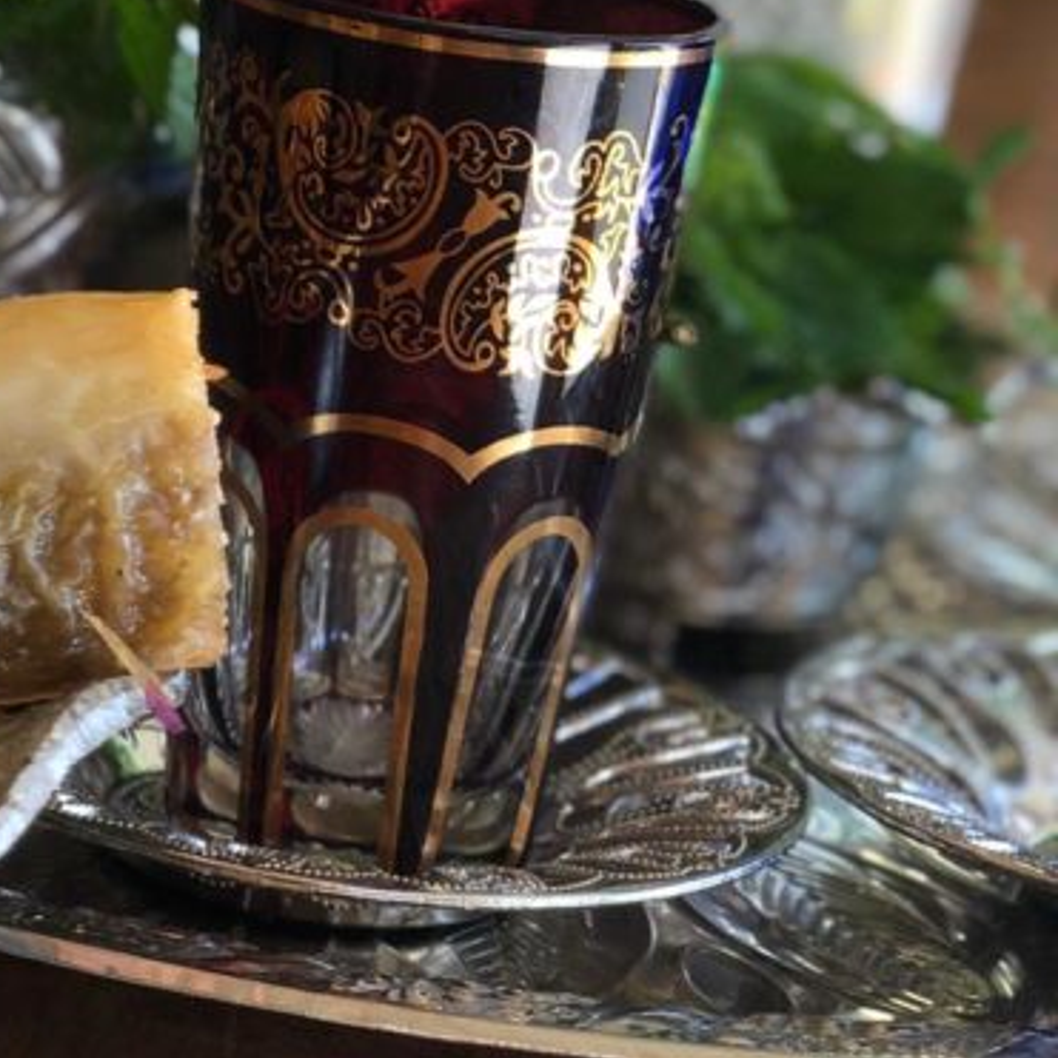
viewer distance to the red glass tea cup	511 millimetres
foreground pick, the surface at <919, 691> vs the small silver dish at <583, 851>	The small silver dish at <583, 851>
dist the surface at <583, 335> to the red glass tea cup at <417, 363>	16 millimetres
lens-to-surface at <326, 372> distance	516 millimetres
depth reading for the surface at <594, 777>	556 millimetres
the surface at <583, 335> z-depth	511 millimetres
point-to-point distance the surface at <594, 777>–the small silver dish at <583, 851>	21 millimetres
